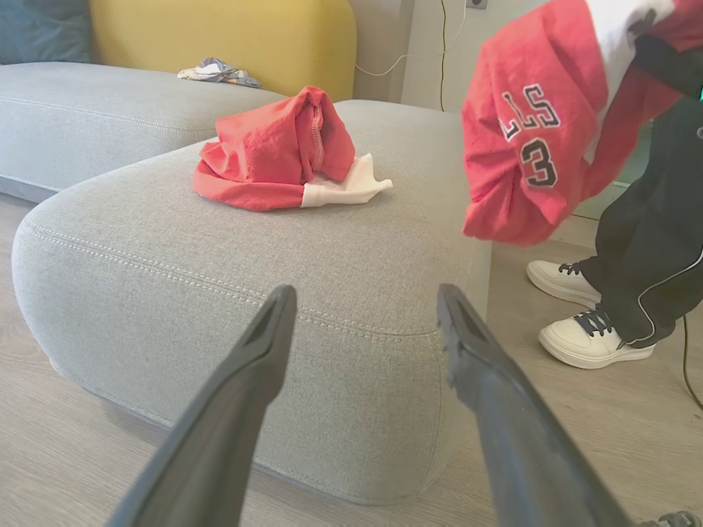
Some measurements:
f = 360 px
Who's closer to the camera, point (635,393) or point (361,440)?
point (361,440)
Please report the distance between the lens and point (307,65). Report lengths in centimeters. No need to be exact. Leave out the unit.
117
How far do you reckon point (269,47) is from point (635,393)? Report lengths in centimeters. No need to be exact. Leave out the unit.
140
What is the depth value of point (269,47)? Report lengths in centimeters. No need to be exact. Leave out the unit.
118
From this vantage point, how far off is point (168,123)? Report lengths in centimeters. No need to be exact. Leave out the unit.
80
